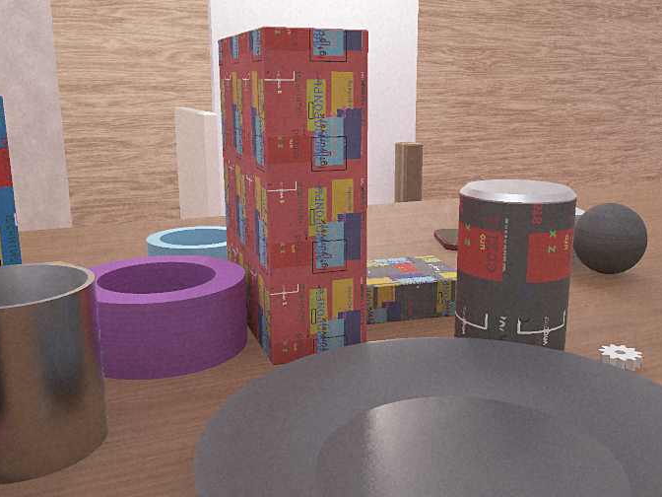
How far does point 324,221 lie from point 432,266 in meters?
0.16

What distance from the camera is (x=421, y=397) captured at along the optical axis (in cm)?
38.2

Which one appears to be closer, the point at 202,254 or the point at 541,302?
the point at 541,302

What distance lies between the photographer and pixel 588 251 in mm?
616

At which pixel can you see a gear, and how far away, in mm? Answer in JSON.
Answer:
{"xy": [621, 357], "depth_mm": 425}

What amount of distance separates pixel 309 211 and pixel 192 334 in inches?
4.08

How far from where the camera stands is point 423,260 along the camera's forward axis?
1.882 ft

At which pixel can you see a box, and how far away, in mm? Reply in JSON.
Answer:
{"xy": [297, 183], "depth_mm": 417}

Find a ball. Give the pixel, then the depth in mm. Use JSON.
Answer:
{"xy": [610, 238], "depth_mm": 601}

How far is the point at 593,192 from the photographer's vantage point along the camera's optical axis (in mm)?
1101

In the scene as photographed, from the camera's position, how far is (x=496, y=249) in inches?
16.40

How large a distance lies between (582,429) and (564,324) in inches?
4.20

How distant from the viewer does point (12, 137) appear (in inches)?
75.40

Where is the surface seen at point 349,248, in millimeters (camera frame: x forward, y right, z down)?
(437, 12, 0)

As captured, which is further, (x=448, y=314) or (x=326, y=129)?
(x=448, y=314)

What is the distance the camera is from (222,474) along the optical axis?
288 mm

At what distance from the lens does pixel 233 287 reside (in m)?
0.45

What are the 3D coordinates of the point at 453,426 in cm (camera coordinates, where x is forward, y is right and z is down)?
(35.0, 6.3, 9.1)

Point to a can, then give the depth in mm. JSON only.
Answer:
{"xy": [514, 261], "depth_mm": 414}

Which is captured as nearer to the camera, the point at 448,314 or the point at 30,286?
the point at 30,286

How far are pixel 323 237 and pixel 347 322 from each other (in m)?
0.06
